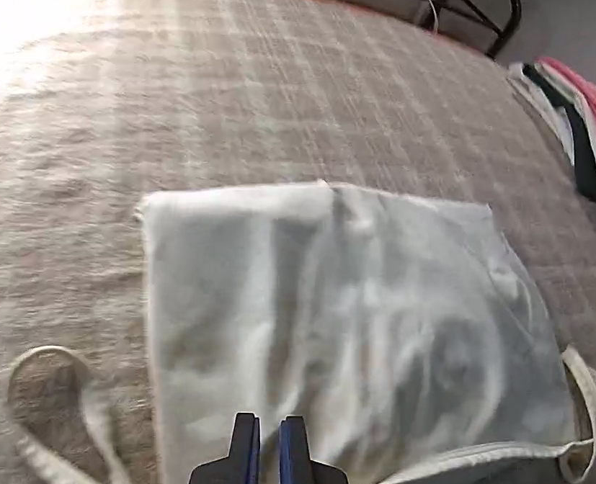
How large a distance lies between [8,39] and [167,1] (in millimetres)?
146

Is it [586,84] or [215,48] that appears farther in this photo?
[586,84]

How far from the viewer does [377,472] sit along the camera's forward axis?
0.551 ft

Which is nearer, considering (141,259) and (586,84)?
(141,259)

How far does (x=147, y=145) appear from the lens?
0.234 metres

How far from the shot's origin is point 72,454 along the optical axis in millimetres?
134

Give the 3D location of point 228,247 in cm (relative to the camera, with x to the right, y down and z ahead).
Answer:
(-3.1, 0.2, 19.7)

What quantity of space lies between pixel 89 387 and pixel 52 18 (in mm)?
307

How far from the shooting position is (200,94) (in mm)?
277

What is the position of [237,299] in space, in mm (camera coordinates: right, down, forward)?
(-26, 24, 189)

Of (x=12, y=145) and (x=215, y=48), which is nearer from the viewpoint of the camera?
(x=12, y=145)

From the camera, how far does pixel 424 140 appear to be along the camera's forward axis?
34.0 centimetres

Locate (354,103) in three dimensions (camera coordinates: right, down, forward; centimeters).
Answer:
(4.5, -11.0, 33.6)

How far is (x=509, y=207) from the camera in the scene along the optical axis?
1.092 ft

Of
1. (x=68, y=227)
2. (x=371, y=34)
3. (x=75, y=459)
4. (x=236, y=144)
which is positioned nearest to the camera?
(x=75, y=459)

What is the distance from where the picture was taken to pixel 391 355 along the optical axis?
0.649ft

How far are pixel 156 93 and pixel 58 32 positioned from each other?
0.385 feet

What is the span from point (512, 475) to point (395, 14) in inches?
61.52

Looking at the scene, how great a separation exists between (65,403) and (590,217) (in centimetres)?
48.7

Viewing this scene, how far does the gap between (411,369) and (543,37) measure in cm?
163.3

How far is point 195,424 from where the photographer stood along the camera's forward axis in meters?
0.151

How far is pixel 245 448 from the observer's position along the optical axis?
0.102m

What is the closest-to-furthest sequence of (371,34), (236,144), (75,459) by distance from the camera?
1. (75,459)
2. (236,144)
3. (371,34)
